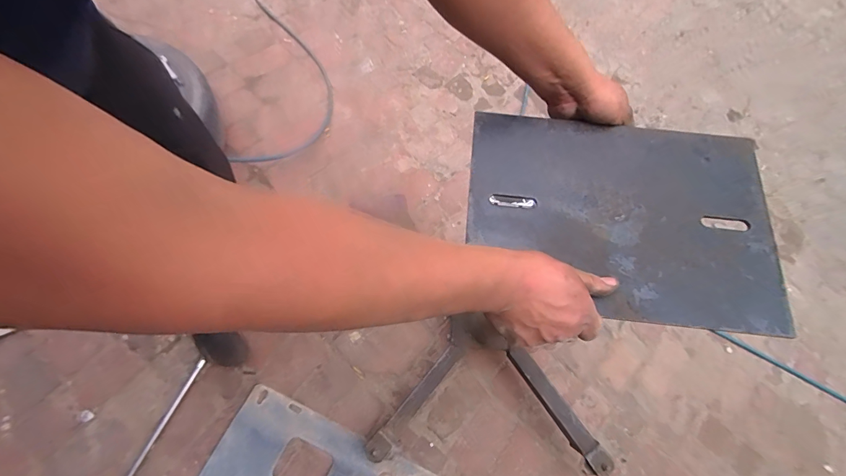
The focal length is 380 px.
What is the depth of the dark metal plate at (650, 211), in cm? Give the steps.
Edges: (467, 207), (774, 238)
Real span: about 37.1 cm
Apparent span = sqrt((774 - 467)^2 + (238 - 207)^2) = 309 px
Depth = focal length * real span / apparent span = 380 * 37.1 / 309 = 45.6 cm
